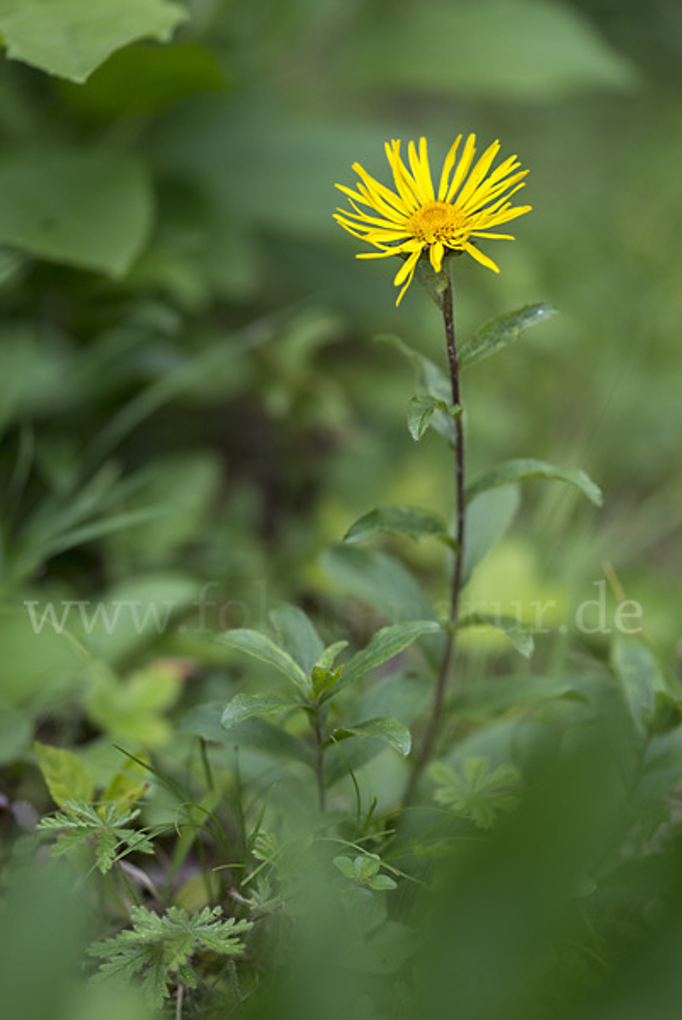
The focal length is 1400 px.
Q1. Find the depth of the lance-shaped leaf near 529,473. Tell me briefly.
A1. 18.6 inches.

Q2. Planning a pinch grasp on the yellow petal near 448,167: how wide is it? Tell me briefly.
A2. Roughly 0.1 inches.

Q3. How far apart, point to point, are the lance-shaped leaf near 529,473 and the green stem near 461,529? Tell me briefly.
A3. 1.3 inches or so.

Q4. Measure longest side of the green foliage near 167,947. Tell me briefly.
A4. Somewhere around 1.9 inches.

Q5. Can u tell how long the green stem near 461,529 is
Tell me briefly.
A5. Roughly 7.9 inches at its longest.

